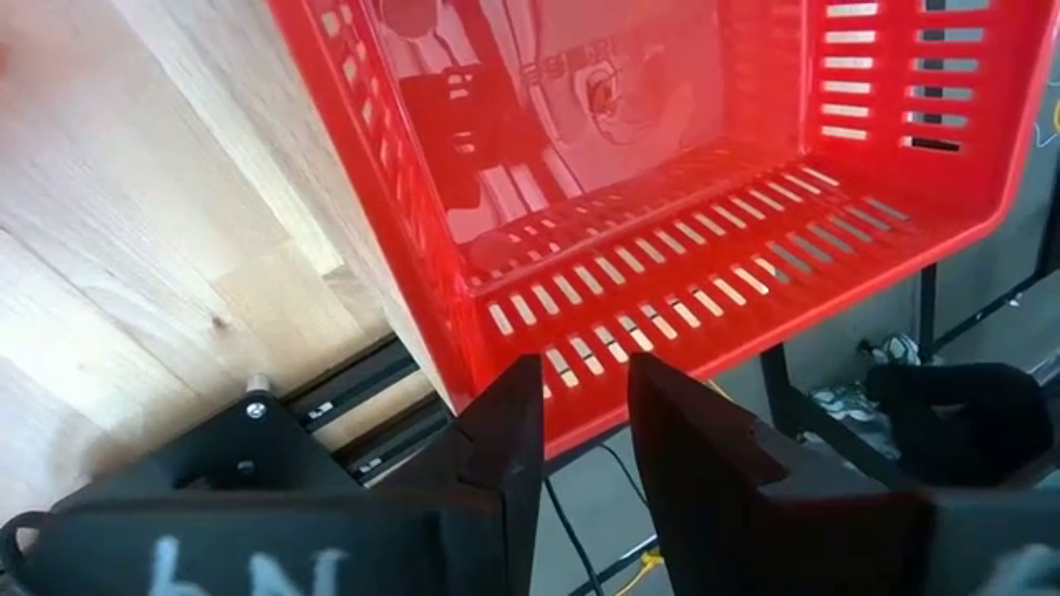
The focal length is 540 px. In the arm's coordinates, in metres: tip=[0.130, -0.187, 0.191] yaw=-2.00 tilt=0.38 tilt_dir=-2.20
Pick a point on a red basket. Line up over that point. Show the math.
Red basket: at (664, 149)
Spot straight below the gripper: (403, 182)
Gap right in the picture ~ 0.129 m
Gap up in the picture ~ 0.017 m
Picture right, in the arm's axes = (cos(yaw), sin(yaw)) = (cos(-2.00), sin(-2.00)) = (-0.416, -0.909)
Picture up, in the arm's axes = (-sin(yaw), cos(yaw)) = (0.909, -0.416)
Move = gap right * picture right + gap up * picture up = 0.129 * (-0.416, -0.909) + 0.017 * (0.909, -0.416) = (-0.038, -0.124) m
New position = tip + move = (0.130, -0.187) + (-0.038, -0.124) = (0.092, -0.311) m
Length of the move = sqrt((-0.038)**2 + (-0.124)**2) = 0.130 m
Lined up before the move (within 0.02 m)? 0.130 >= 0.02, so no
